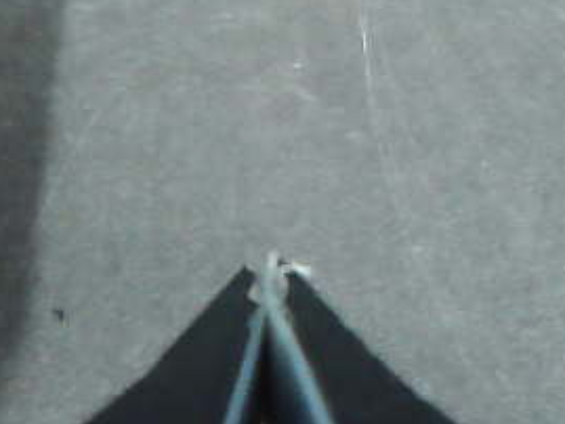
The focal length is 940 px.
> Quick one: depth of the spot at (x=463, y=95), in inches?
About 15.9 in
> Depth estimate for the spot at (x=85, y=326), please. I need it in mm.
About 290 mm
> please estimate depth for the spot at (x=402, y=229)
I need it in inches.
About 13.2 in
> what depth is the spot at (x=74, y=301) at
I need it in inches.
About 11.7 in
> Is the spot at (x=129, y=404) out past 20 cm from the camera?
No
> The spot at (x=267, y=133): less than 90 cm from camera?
Yes
